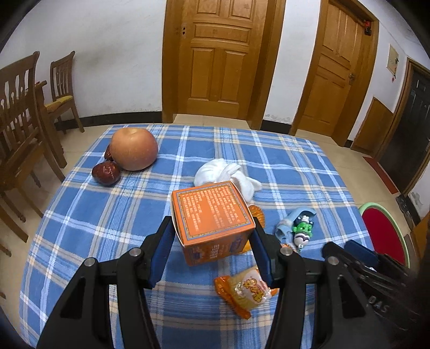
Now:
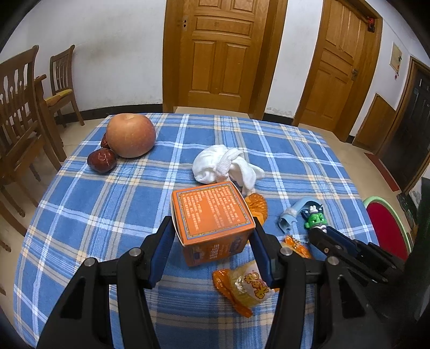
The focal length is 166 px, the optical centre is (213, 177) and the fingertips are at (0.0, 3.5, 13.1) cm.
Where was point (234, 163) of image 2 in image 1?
[233, 177]
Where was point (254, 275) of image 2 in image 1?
[252, 281]
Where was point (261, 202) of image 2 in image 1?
[258, 214]
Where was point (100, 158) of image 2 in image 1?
[105, 171]
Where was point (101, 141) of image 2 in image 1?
[104, 153]
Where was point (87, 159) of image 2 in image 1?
[92, 171]
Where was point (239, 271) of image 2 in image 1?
[238, 277]
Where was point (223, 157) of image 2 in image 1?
[223, 172]
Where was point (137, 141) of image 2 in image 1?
[140, 155]
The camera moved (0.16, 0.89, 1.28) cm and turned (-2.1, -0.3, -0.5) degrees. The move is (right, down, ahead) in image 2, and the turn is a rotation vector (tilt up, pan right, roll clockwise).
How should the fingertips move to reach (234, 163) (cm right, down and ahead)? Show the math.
In image 1: (233, 177)
Lens distortion: small
Without the rotation = (233, 177) rotated by (2.1, 0.3, 0.5) degrees = (234, 171)
Parallax in y = 171 - 163 = 8 px, too small to triangulate
Depth ~ 18.4 cm
Right of the camera = (x - centre x) * depth / focal length = (234 - 213) * 18.4 / 166 = 2.3 cm
Down from the camera = (y - centre y) * depth / focal length = (163 - 177) * 18.4 / 166 = -1.6 cm
Offset = (right, down, depth) - fingertips = (2.3, -1.6, 18.4) - (0.0, 3.5, 13.1) = (2.3, -5.1, 5.3) cm
Between the fingers? no
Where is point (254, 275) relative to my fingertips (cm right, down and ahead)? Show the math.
In image 1: (252, 281)
Lens distortion: too large to triangulate
Depth ~ 11.6 cm
Right of the camera ~ 3.4 cm
Down from the camera ~ 8.1 cm
Offset = (right, down, depth) - fingertips = (3.4, 8.1, 11.6) - (0.0, 3.5, 13.1) = (3.4, 4.6, -1.5) cm
Between the fingers? no
